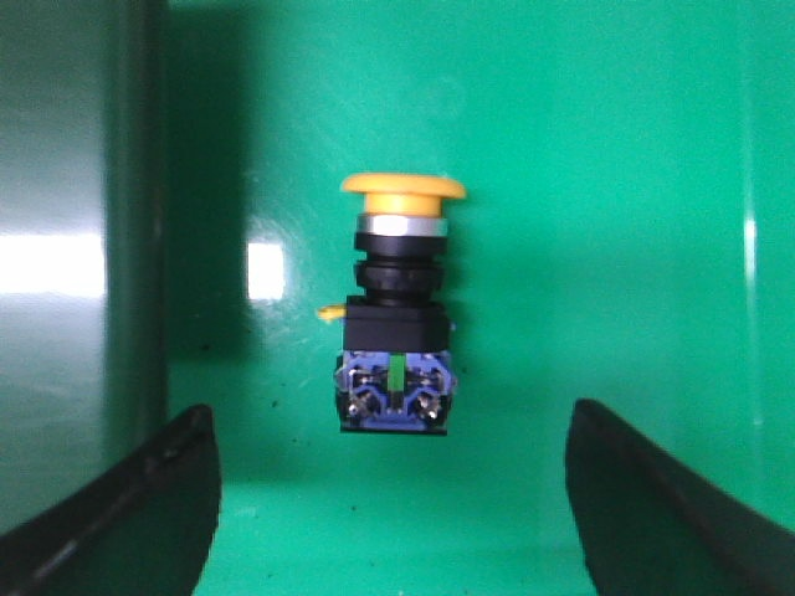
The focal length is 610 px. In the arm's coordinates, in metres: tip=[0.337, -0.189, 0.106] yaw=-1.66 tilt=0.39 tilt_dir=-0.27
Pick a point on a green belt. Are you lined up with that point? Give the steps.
Green belt: at (596, 186)
Spot straight below the gripper: (390, 394)
Gap right in the picture ≈ 0.079 m
Gap up in the picture ≈ 0.068 m
Picture right, in the arm's axes = (cos(yaw), sin(yaw)) = (cos(-1.66), sin(-1.66)) = (-0.089, -0.996)
Picture up, in the arm's axes = (-sin(yaw), cos(yaw)) = (0.996, -0.089)
Move = gap right × picture right + gap up × picture up = 0.079 × (-0.089, -0.996) + 0.068 × (0.996, -0.089) = (0.061, -0.085) m
Target = tip + move = (0.337, -0.189) + (0.061, -0.085) = (0.398, -0.274) m
Distance to move = √(0.061² + (-0.085)²) = 0.105 m
Lined up (within 0.02 m)? 0.105 ≥ 0.02, so no
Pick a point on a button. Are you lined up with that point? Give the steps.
Button: at (395, 325)
Spot straight below the gripper: (390, 394)
Gap right in the picture ≈ 0.002 m
Gap up in the picture ≈ 0.021 m
Picture right, in the arm's axes = (cos(yaw), sin(yaw)) = (cos(-1.66), sin(-1.66)) = (-0.089, -0.996)
Picture up, in the arm's axes = (-sin(yaw), cos(yaw)) = (0.996, -0.089)
Move = gap right × picture right + gap up × picture up = 0.002 × (-0.089, -0.996) + 0.021 × (0.996, -0.089) = (0.021, -0.004) m
Target = tip + move = (0.337, -0.189) + (0.021, -0.004) = (0.358, -0.193) m
Distance to move = √(0.021² + (-0.004)²) = 0.021 m
Lined up (within 0.02 m)? 0.021 ≥ 0.02, so no
